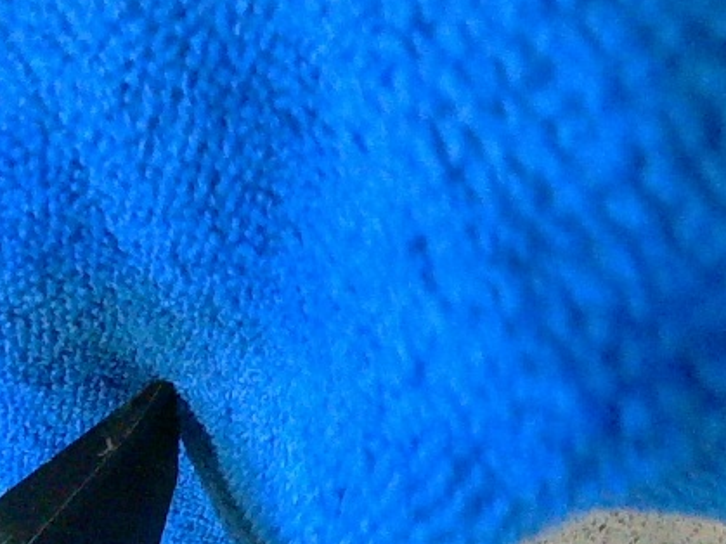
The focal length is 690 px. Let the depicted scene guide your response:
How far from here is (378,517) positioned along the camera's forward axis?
69 millimetres

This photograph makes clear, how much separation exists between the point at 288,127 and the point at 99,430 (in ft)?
0.144

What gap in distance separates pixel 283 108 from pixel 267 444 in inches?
1.64

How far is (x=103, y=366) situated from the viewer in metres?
0.093

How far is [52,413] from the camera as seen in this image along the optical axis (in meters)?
0.099

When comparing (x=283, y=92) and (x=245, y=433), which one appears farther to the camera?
(x=245, y=433)

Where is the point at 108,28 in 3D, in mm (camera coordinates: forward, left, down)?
(64, 23, -22)

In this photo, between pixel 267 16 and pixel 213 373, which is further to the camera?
pixel 213 373

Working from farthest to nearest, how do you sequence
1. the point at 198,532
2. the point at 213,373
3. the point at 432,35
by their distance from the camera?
the point at 198,532 > the point at 213,373 > the point at 432,35

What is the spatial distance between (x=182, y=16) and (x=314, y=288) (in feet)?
0.092

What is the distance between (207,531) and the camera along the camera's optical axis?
0.112 metres

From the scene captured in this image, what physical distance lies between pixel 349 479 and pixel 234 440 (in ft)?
0.073

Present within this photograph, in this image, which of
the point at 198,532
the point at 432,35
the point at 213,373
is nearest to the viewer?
the point at 432,35

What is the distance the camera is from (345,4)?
5.6 cm

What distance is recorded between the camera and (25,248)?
0.081m

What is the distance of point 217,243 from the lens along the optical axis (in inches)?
2.77

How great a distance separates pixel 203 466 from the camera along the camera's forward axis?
0.321 ft

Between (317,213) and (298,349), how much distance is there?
1.6 cm

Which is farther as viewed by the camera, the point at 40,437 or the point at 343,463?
the point at 40,437

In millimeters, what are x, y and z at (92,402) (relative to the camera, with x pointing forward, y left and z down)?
(97, 37, 18)

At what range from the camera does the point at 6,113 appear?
2.85 inches

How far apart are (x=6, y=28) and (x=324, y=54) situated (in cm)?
3.4

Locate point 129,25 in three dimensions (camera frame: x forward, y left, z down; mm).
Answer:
(63, 21, -22)
